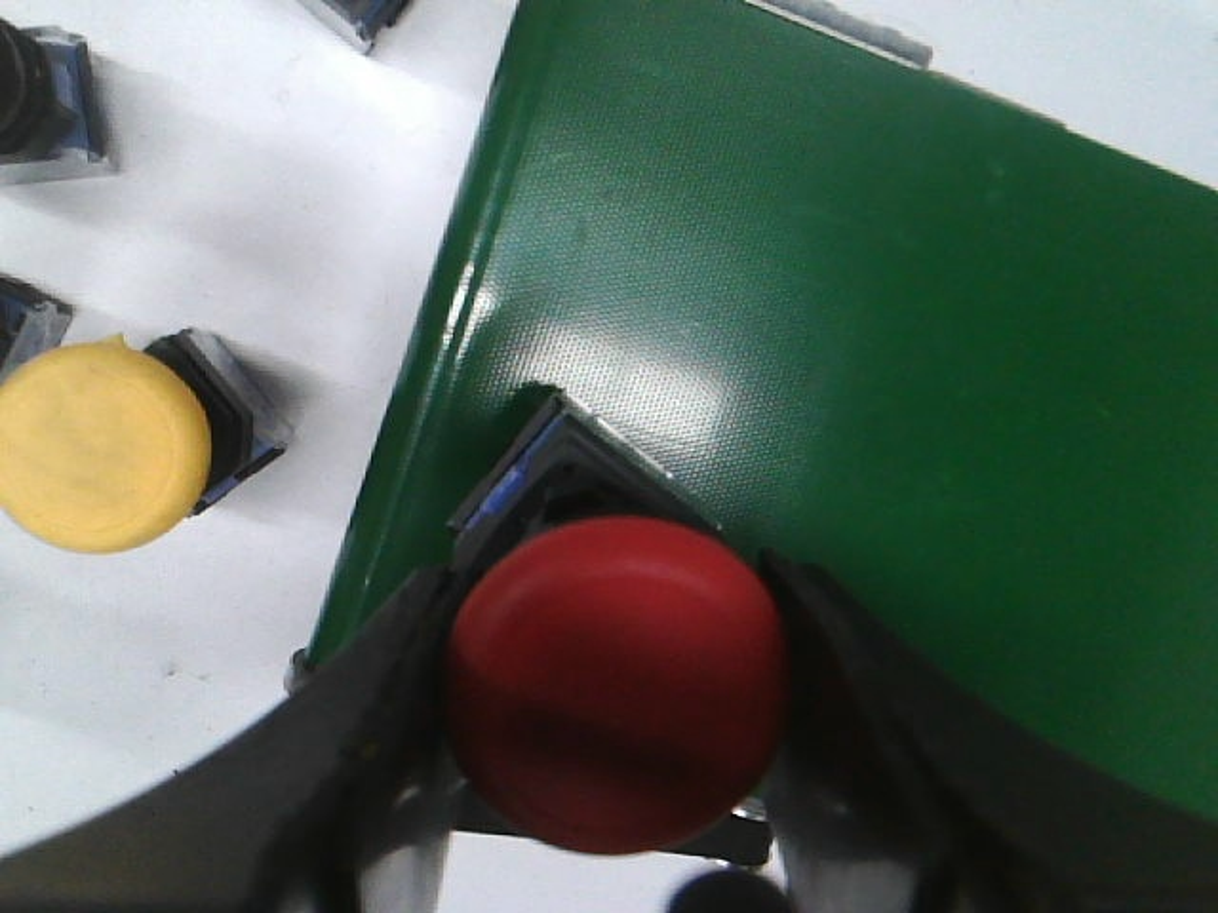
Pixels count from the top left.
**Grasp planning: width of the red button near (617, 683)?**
3.8 centimetres

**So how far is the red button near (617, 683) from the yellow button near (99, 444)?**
11.7 centimetres

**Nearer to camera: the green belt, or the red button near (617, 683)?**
the red button

